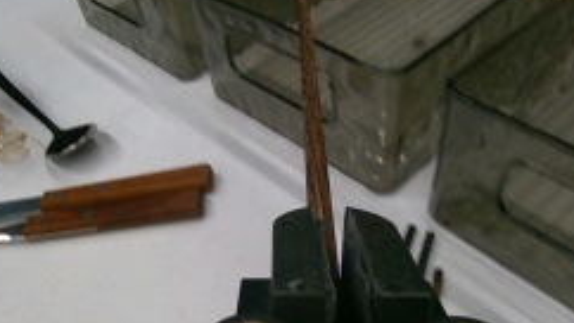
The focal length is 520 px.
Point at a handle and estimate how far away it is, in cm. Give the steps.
Position in the image: (171, 205)
Edges: (24, 230), (201, 201)
Size in pixels = sqrt((201 - 24)**2 + (230 - 201)**2) = 179 px
True size ~ 9.8 cm
Distance from the camera = focal length * true size / size in pixels = 520 * 9.8 / 179 = 28.5 cm
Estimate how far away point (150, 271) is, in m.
0.26
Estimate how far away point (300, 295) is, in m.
0.07
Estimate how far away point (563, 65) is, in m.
0.29
